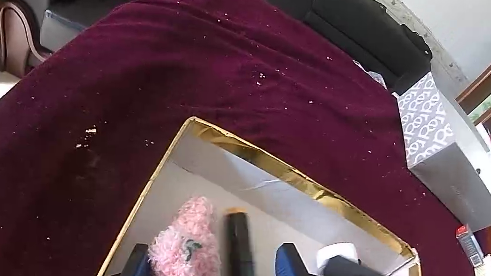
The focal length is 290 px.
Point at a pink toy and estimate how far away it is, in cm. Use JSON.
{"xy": [185, 262], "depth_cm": 11.1}
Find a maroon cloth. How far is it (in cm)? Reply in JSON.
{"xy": [14, 224], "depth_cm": 11.9}
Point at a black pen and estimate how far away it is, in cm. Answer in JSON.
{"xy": [240, 262], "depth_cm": 16.2}
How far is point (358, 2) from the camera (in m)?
1.041
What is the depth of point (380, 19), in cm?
107.1
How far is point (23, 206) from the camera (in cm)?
12.5
